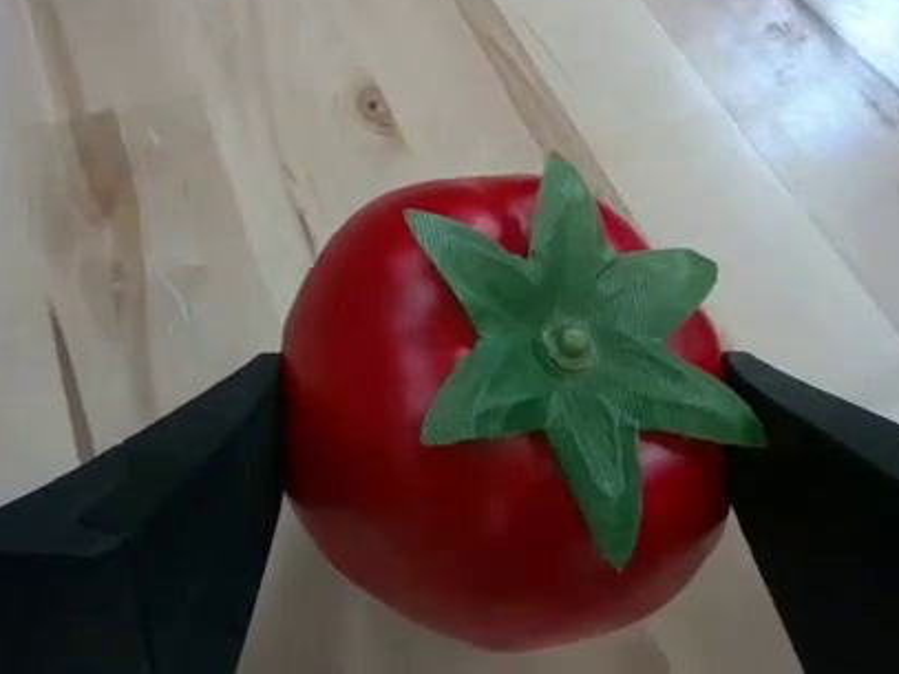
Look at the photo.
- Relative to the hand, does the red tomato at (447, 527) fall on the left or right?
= left
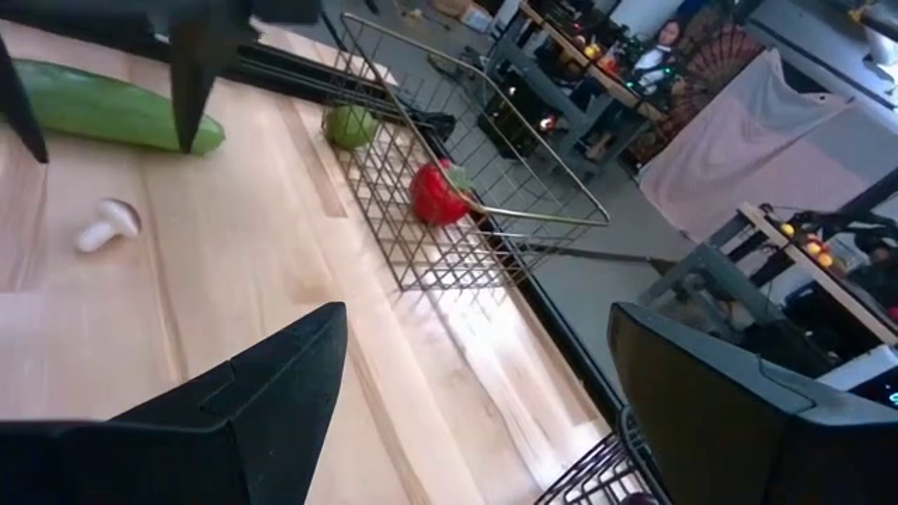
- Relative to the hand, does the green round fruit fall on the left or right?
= left
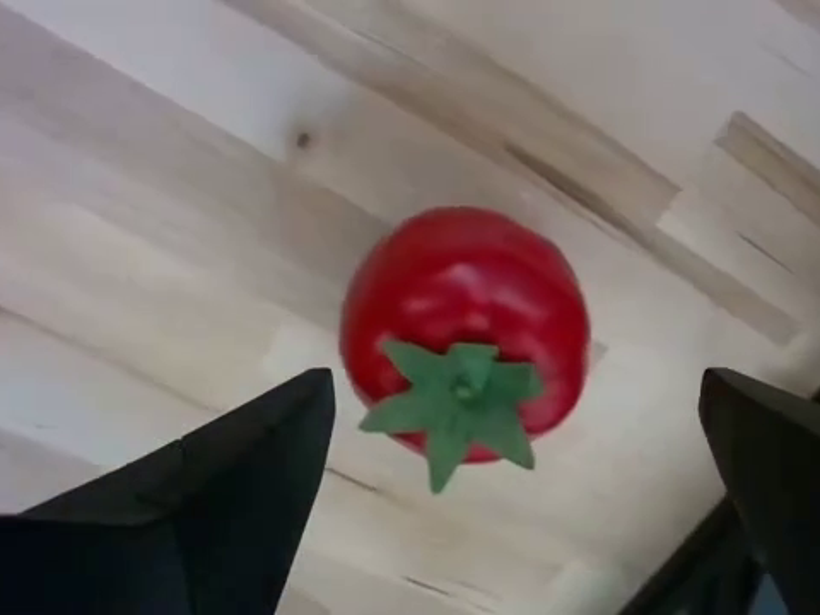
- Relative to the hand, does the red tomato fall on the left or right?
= left
